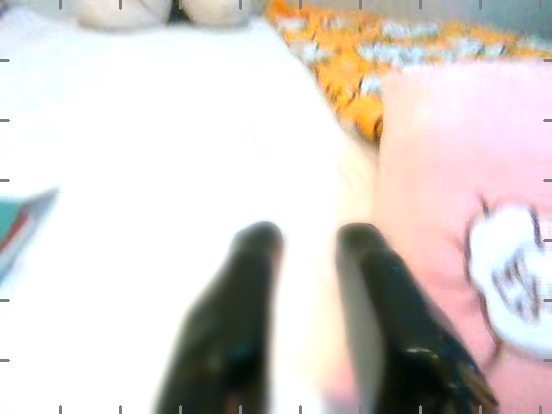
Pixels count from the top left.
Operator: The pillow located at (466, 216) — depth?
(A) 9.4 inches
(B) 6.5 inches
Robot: (A) 9.4 inches
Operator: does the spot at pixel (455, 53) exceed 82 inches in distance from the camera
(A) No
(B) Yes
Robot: (A) No
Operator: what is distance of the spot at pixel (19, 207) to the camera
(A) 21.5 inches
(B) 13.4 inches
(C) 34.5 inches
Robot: (B) 13.4 inches
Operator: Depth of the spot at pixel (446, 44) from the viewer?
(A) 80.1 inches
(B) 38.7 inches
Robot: (B) 38.7 inches
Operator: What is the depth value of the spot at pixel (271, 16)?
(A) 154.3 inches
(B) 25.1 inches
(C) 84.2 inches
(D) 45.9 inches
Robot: (D) 45.9 inches
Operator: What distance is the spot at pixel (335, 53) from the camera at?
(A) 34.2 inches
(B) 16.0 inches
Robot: (A) 34.2 inches
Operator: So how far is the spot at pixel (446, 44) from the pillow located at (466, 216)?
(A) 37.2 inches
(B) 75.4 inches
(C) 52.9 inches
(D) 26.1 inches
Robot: (A) 37.2 inches
